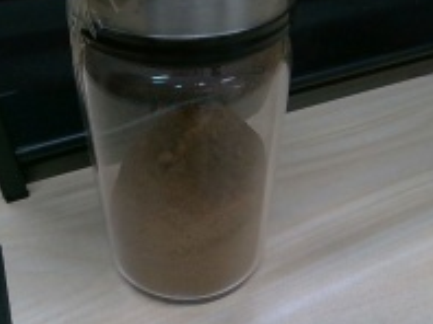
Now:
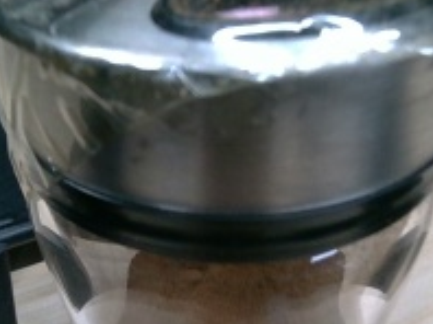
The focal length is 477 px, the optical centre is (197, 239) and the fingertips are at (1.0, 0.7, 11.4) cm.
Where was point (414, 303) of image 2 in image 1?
[325, 199]
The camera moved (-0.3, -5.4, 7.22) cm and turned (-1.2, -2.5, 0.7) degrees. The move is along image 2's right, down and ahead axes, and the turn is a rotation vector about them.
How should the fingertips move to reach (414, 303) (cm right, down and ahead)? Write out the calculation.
In image 1: (325, 199)
Lens distortion: small
Corrected for the turn = (325, 199) rotated by (1.2, 2.5, -0.7) degrees = (347, 187)
Disparity in y = 187 - 303 = -116 px
Pixels from centre = 187 - 239 = -52 px
Depth = (focal length * move down - pixels from centre * move ahead) / disparity = (477 * (-5.4) - (-52) * 7.22) / (-116) = (-2575.8 - (-375.44)) / (-116) = -2200.36 / (-116) = 19.0 cm
Right of the camera = (x - centre x) * depth / focal length = (414 - 197) * 19.0 / 477 = 8.6 cm
Down from the camera = (y - centre y) * depth / focal length = (303 - 239) * 19.0 / 477 = 2.5 cm
Offset = (right, down, depth) - fingertips = (8.6, 2.5, 19.0) - (1.0, 0.7, 11.4) = (7.6, 1.8, 7.6) cm
If I closed now, would that point be between the fingertips? no
